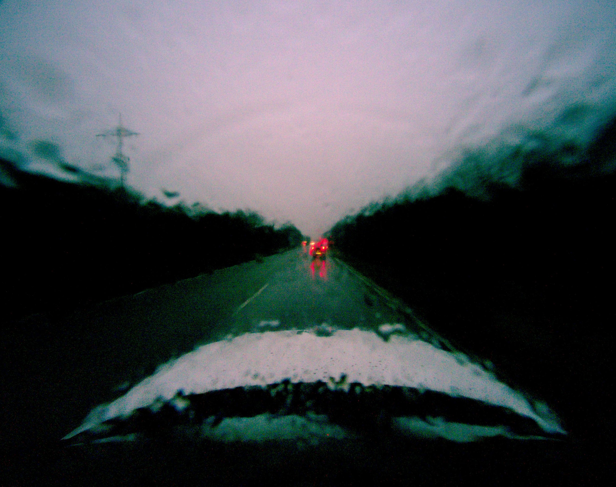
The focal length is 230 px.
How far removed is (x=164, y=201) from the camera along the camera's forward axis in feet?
68.2

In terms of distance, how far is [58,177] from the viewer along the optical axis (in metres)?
11.5

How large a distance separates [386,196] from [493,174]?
1898cm

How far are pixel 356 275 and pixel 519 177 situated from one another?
23.6 ft

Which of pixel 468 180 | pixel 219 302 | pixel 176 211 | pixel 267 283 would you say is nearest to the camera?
pixel 219 302

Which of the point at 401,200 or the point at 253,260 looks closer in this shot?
the point at 253,260

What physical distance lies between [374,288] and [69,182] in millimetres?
14772

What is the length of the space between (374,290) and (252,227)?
32.3m

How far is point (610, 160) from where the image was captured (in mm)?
6133

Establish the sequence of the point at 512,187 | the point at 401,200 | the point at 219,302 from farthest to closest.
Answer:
the point at 401,200
the point at 512,187
the point at 219,302

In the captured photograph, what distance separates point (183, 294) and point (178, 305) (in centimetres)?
118

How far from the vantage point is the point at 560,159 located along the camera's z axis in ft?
23.1

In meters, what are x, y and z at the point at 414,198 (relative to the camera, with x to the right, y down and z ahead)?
(9.33, -3.92, 20.99)

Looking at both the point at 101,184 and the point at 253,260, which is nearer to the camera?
the point at 101,184

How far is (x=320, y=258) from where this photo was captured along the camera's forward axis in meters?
24.4

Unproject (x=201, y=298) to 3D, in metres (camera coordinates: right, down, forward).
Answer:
(-3.17, 1.59, 6.63)

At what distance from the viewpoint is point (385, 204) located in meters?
29.0

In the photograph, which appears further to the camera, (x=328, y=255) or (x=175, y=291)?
(x=328, y=255)

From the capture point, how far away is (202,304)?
5.95m

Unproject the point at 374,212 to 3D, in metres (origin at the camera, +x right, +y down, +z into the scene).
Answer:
(6.55, -3.06, 24.38)

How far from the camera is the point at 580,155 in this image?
616 centimetres

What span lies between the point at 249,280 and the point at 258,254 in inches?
1019

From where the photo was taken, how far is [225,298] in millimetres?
6492
